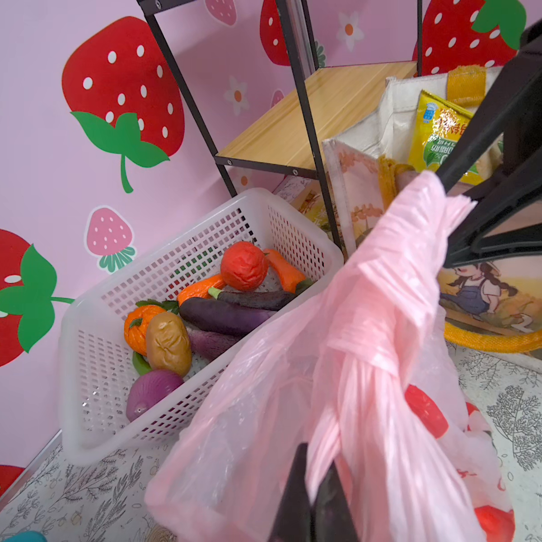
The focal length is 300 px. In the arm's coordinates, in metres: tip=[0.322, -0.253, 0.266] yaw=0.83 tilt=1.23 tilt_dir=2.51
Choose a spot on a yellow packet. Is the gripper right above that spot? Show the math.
Yellow packet: pixel (440, 136)
Spot straight below the gripper: (396, 540)
Gap right in the picture ≈ 0.126 m
Gap up in the picture ≈ 0.308 m
Picture right, in the arm's axes = (cos(yaw), sin(yaw)) = (cos(0.83), sin(0.83)) = (0.675, 0.738)
Picture up, in the arm's axes = (-sin(yaw), cos(yaw)) = (-0.738, 0.675)
Move = gap right * picture right + gap up * picture up = 0.126 * (0.675, 0.738) + 0.308 * (-0.738, 0.675) = (-0.142, 0.301) m
Goal = tip + move = (0.322, -0.253) + (-0.142, 0.301) = (0.180, 0.048) m
Length of the move = sqrt((-0.142)^2 + 0.301^2) = 0.333 m
Lined up (within 0.02 m)? 0.333 >= 0.02, so no
